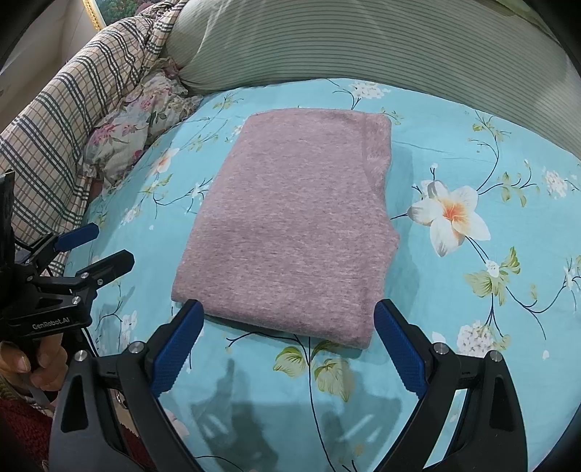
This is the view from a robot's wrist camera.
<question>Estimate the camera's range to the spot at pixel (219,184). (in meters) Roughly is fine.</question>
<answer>0.27 m.</answer>
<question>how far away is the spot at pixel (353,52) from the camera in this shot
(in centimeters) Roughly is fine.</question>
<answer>31 cm.</answer>
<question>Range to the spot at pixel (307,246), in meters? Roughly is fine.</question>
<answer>0.20 m.</answer>
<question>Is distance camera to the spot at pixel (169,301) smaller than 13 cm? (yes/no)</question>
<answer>No.</answer>
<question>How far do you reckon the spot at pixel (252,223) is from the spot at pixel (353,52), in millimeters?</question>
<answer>390 mm.</answer>
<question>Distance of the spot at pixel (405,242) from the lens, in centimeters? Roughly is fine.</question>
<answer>22 cm.</answer>
